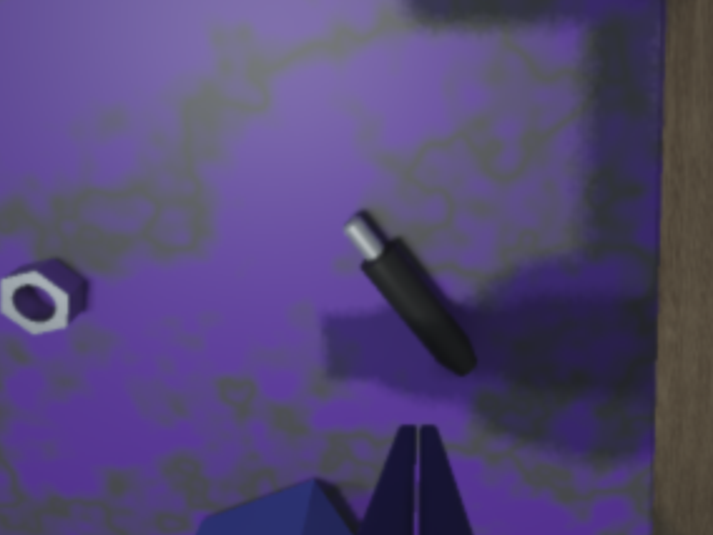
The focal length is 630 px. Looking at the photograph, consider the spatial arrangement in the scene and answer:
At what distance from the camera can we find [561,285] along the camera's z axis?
160mm

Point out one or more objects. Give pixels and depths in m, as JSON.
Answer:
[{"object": "nut", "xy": [31, 305], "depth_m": 0.174}, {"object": "plug", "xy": [412, 300], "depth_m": 0.154}]

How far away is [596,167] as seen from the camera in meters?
0.146

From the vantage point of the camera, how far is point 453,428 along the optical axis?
7.18 inches

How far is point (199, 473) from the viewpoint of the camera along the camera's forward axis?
0.198 m

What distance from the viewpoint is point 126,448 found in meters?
0.196

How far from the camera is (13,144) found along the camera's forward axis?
15.9cm
